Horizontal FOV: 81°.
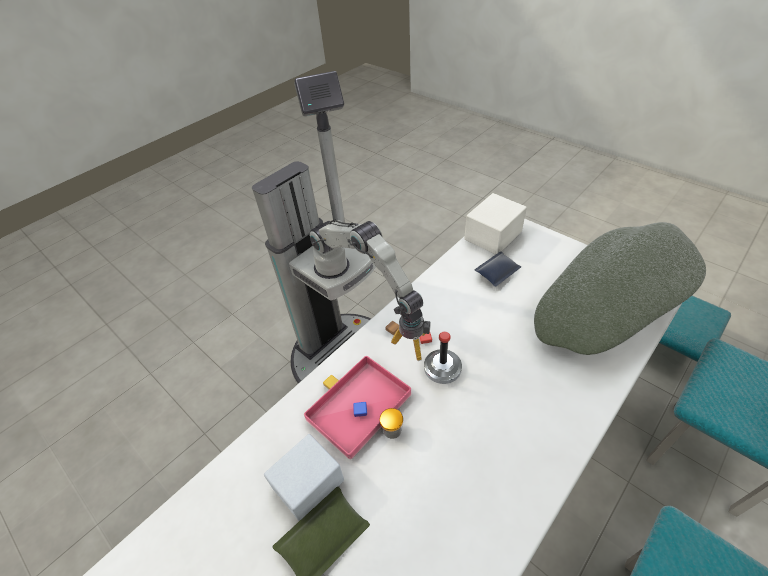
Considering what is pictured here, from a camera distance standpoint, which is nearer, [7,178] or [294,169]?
[294,169]

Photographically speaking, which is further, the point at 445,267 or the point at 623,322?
the point at 445,267

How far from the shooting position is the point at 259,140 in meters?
4.661

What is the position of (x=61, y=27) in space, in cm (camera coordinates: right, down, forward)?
(-270.8, -218.7, 379.5)

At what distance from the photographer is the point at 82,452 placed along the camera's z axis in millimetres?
2421

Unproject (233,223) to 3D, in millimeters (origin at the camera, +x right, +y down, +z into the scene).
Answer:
(-1240, -531, 3723)

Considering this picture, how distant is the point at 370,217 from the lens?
3.670 m

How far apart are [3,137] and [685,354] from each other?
5.298m

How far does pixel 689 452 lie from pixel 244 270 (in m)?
2.917

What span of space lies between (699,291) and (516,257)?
5.180ft

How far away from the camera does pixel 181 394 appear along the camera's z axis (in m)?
2.631

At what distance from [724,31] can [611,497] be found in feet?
10.385

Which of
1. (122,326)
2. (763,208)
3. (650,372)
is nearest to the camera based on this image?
(650,372)

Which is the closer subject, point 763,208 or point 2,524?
point 2,524

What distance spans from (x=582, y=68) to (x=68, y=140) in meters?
4.661

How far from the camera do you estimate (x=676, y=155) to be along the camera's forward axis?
147.16 inches

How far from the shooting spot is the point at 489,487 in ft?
4.865

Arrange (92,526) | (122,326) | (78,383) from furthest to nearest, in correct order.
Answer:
(122,326), (78,383), (92,526)

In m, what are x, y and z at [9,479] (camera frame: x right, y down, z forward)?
(-1.941, 0.992, 2.342)

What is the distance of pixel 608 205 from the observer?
359.4 cm

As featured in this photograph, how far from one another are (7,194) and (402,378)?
4284 mm

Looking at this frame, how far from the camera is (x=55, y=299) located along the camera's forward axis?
3235 mm

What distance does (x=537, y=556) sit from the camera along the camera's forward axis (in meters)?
1.965
